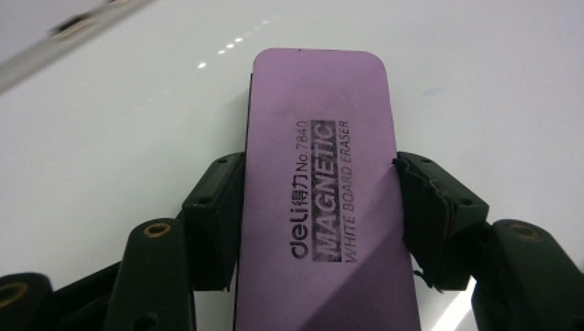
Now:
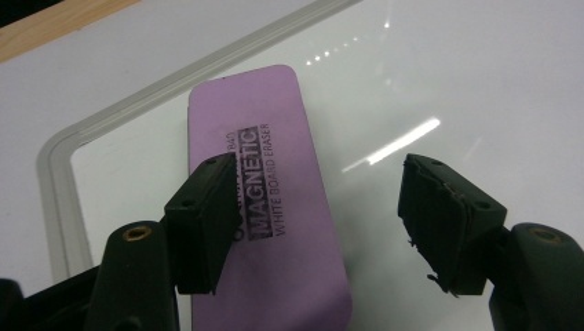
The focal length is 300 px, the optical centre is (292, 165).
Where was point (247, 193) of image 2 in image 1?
moved
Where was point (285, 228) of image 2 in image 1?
moved
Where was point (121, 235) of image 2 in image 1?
on the gripper
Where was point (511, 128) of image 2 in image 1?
hidden
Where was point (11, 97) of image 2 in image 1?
out of view
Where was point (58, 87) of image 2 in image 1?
out of view
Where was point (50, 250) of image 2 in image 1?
out of view
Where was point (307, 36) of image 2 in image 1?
[11, 102]
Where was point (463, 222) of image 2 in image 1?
on the gripper
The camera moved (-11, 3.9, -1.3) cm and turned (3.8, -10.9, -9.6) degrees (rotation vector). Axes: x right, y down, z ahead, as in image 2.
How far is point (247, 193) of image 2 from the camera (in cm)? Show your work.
Match in image 1: it moved, so can't triangulate
Depth by eye ≈ 11.4 cm
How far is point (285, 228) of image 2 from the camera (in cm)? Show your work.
Match in image 1: it moved, so can't triangulate
Depth by eye ≈ 10.6 cm
